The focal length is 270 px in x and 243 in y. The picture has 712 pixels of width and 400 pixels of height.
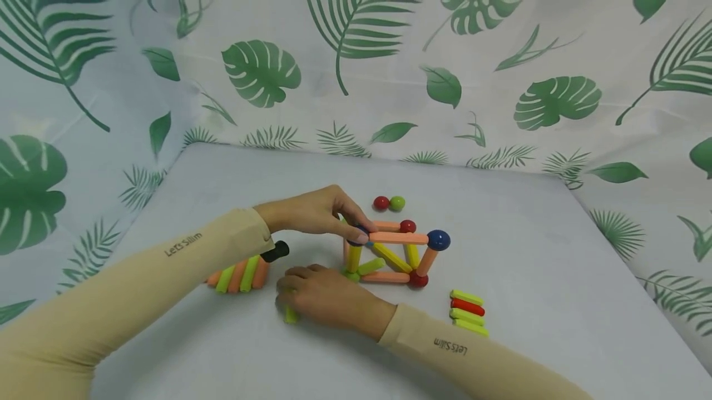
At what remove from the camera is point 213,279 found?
17.32 inches

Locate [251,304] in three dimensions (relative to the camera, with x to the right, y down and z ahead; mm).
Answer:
(-149, 186, 430)

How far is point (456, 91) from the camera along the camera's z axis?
1.730 feet

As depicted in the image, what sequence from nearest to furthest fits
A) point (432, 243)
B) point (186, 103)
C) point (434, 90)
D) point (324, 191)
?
point (324, 191) < point (432, 243) < point (434, 90) < point (186, 103)

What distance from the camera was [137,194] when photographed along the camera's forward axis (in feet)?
1.671

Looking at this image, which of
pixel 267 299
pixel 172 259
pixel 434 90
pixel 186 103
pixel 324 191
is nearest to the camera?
pixel 172 259

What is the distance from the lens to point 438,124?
0.596 meters

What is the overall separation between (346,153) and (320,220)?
413 mm

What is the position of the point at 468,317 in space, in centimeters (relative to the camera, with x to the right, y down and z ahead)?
(20.2, 21.3, 44.0)

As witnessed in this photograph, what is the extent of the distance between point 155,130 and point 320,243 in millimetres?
410

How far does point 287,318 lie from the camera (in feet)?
1.359

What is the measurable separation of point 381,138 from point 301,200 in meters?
0.378

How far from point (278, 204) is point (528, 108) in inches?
22.28

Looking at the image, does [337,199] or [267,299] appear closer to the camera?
[337,199]

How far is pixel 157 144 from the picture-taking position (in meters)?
0.549

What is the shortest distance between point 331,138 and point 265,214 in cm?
38.7

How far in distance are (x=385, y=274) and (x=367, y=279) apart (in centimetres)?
3.3

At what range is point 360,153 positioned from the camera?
71.0cm

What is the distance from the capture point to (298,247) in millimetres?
491

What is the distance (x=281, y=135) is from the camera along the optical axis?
2.121ft

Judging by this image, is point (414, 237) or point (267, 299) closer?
point (414, 237)

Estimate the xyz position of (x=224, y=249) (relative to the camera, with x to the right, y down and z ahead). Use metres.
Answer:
(-0.132, 0.059, 0.294)

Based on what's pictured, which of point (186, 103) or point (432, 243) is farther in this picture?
point (186, 103)
